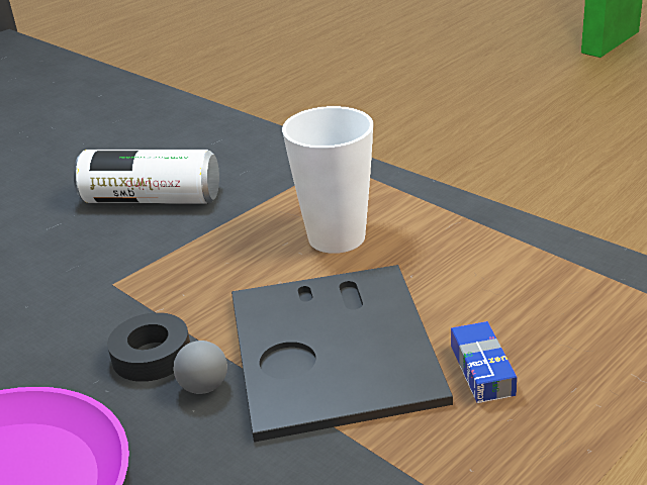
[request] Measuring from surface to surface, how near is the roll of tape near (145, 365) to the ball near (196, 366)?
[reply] 1.1 cm
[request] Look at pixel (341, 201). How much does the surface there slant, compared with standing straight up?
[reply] 7 deg
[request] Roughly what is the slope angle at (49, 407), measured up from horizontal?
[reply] 36 deg
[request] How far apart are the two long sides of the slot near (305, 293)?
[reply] 1.1 cm
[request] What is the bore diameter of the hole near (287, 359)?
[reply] 4.4 cm
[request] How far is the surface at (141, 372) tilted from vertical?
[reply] 0 deg
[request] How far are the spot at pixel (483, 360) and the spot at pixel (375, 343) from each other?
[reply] 9.0 cm
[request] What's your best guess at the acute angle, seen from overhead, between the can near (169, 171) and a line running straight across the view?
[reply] 8 deg
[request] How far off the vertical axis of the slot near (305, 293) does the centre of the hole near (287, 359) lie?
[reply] 8.6 cm
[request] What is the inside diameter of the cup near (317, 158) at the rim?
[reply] 7.4 cm
